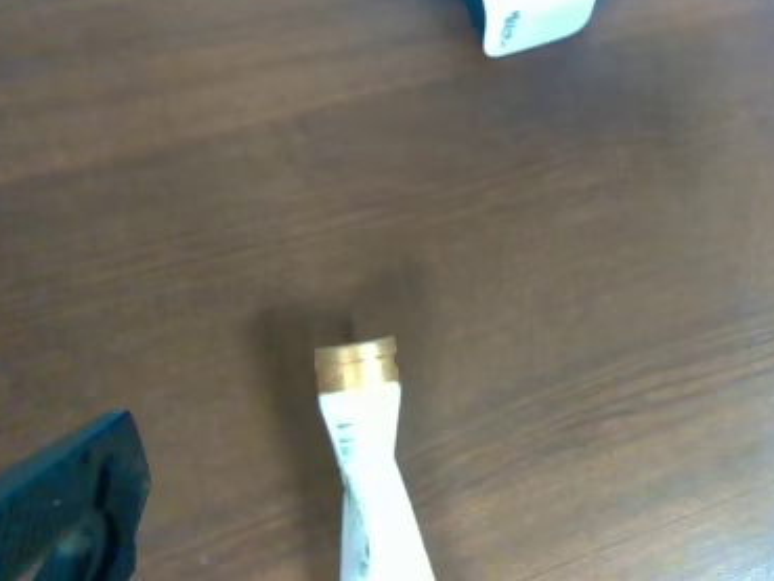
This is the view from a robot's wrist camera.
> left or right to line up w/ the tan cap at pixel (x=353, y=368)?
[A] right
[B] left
B
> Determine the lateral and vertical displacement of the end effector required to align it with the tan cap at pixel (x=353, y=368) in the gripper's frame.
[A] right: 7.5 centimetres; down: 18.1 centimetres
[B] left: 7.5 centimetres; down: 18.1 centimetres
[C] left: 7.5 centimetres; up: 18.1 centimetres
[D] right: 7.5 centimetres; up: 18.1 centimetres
B
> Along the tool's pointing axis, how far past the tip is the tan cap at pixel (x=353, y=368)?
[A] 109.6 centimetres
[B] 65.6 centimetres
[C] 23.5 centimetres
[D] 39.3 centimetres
C
